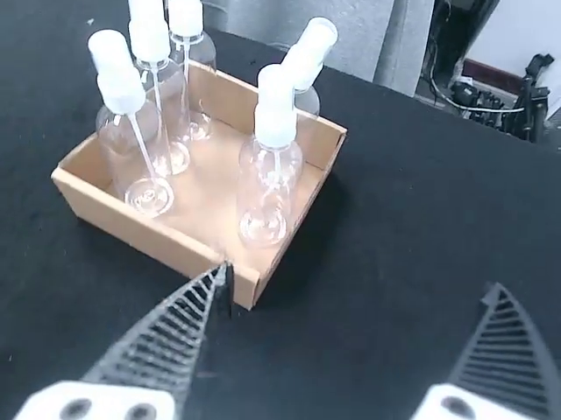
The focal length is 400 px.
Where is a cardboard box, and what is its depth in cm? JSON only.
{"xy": [189, 238], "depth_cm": 23.6}
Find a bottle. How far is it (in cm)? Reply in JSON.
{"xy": [272, 161], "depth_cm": 23.6}
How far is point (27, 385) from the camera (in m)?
0.235
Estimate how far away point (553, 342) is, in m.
0.269
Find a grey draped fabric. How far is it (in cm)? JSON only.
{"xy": [380, 45], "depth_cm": 57.4}
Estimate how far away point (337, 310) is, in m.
0.270
